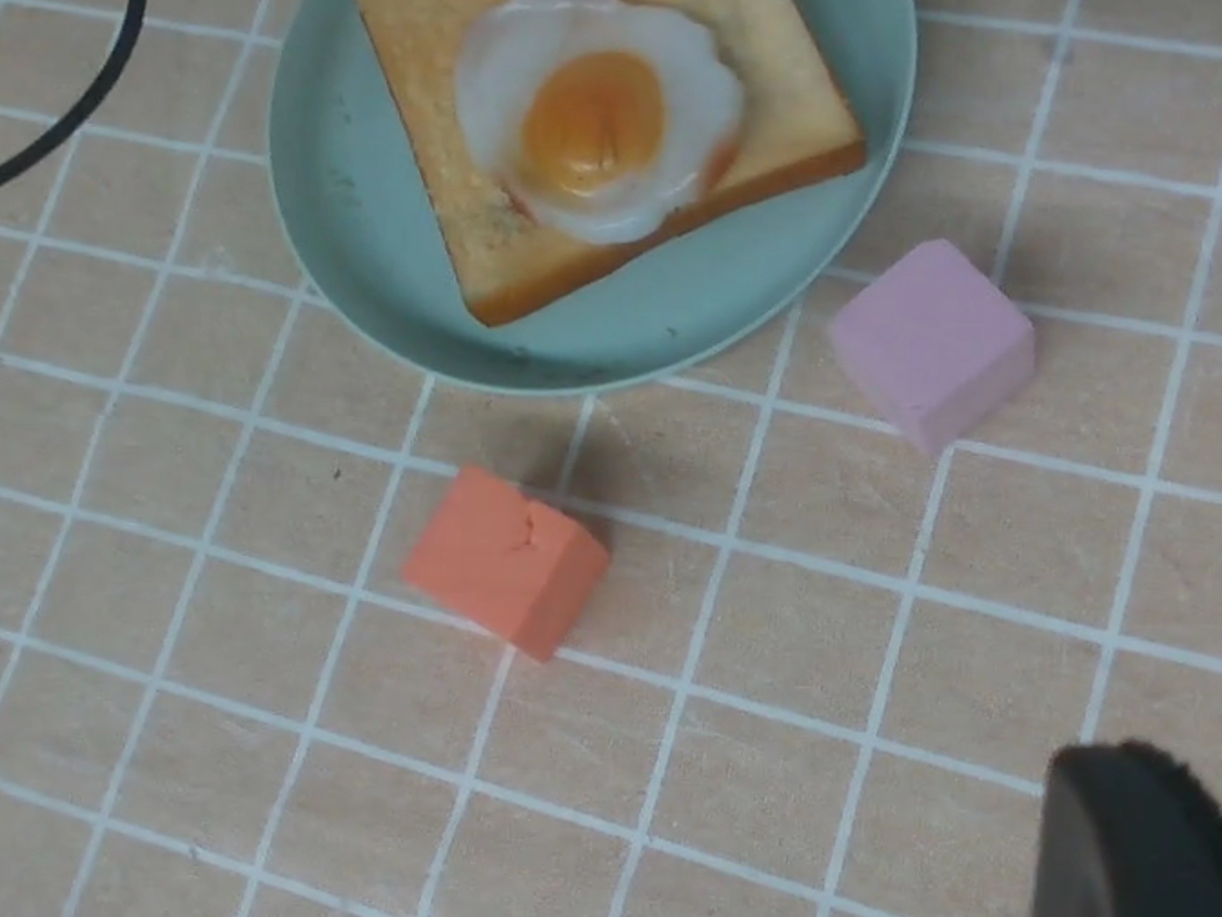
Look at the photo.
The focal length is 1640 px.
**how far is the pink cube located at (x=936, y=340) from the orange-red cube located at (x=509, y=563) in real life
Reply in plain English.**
The distance from the orange-red cube located at (x=509, y=563) to the pink cube located at (x=936, y=340) is 11.8 centimetres.

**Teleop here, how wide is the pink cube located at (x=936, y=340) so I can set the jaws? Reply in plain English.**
To grasp the pink cube located at (x=936, y=340), the gripper must open about 4.0 centimetres.

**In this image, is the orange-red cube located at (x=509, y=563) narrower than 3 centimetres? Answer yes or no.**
no

